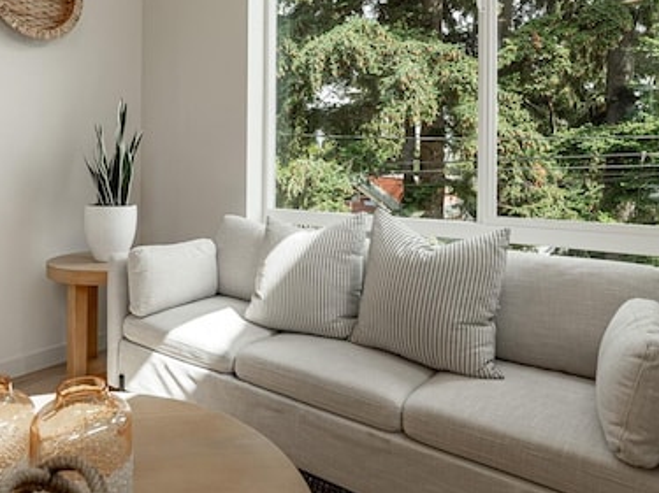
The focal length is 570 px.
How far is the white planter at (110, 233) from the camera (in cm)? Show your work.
Endpoints: (110, 205), (110, 262)
Actual size ≈ 27.3 cm
Size in pixels = 262 - 205 = 57 px
Depth = focal length × actual size / size in pixels = 570 × 27.3 / 57 = 273.0 cm
